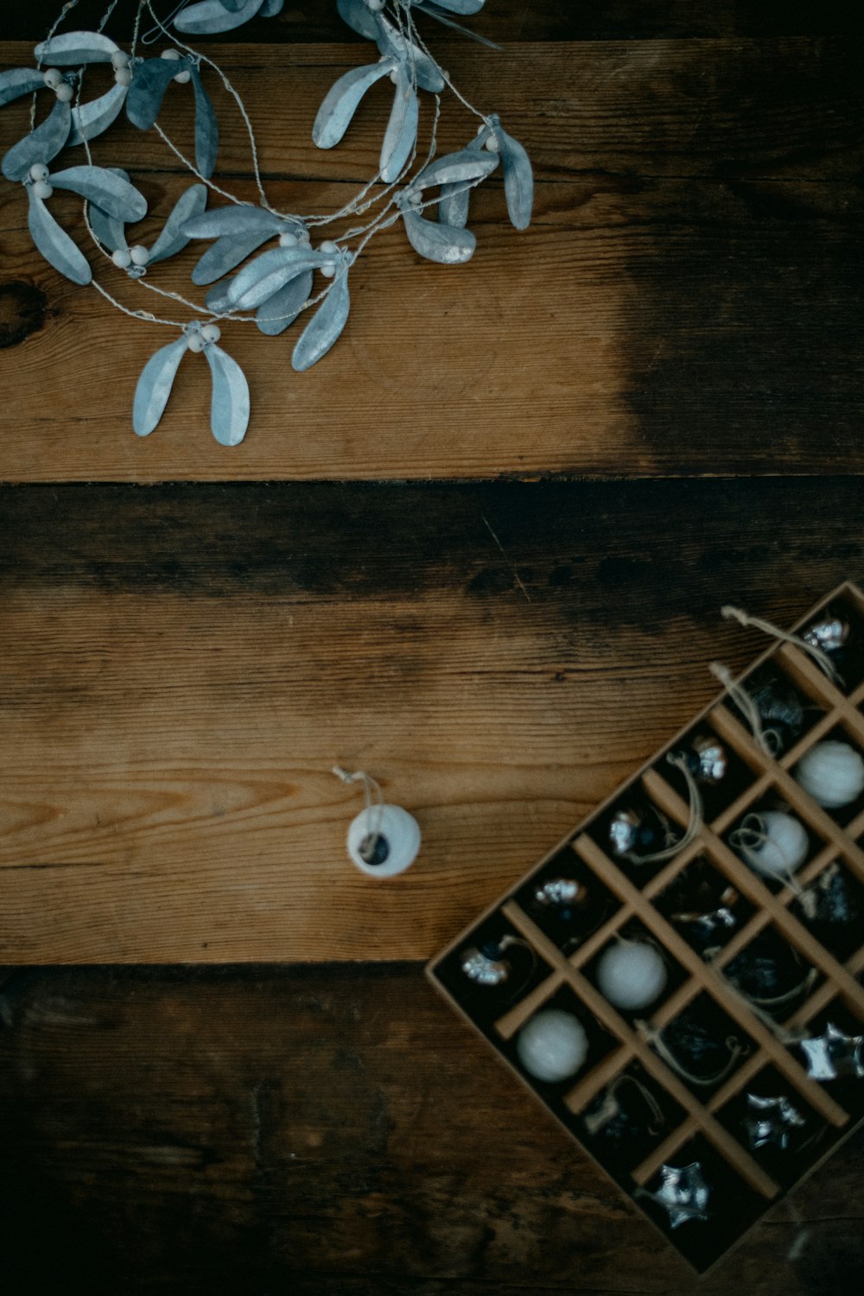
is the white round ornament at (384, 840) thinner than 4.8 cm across Yes.
